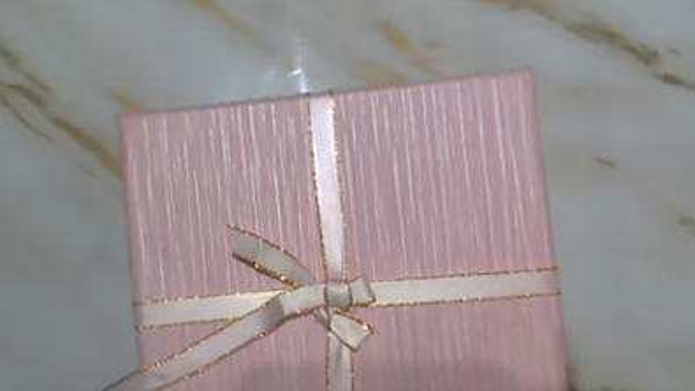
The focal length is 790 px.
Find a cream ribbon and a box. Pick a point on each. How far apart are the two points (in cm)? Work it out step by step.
Cream ribbon: pixel (256, 312), depth ~ 27.9 cm
Box: pixel (380, 184), depth ~ 28.3 cm
Gap across the image ~ 6.3 cm
Depth gap = 28.3 - 27.9 = 0.4 cm
Distance = sqrt(gap across the image**2 + depth gap**2) = sqrt(6.3**2 + 0.4**2) = 6.3 cm
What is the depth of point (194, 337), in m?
0.280
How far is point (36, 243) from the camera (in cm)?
35.9
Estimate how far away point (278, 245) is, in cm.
28.1
